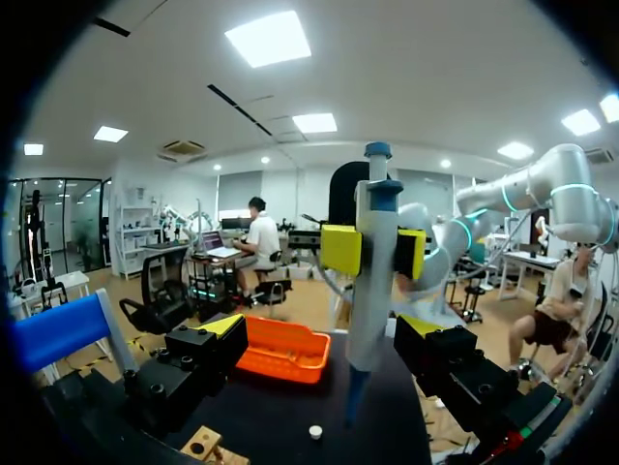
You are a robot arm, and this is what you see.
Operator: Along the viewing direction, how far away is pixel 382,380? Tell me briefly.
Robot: From the viewpoint of this photo, pixel 382,380 is 0.41 meters away.
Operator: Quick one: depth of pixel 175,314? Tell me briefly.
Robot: Looking through the camera, pixel 175,314 is about 1.08 meters away.
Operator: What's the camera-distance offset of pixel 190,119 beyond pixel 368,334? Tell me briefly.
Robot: From the viewpoint, pixel 190,119 is farther than pixel 368,334 by approximately 2.03 meters.
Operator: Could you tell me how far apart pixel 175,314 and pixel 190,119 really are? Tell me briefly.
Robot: The vector from pixel 175,314 to pixel 190,119 has a length of 2.65 meters.
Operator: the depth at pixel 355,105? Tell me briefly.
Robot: The depth of pixel 355,105 is 2.24 meters.
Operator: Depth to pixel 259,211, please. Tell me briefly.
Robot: Relative to the camera, pixel 259,211 sits at a depth of 2.52 meters.
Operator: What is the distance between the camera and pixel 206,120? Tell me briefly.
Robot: From where the picture was taken, pixel 206,120 is about 2.31 meters away.
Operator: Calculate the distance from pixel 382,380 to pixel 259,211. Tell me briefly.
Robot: The segment joining pixel 382,380 and pixel 259,211 has a length of 2.42 meters.
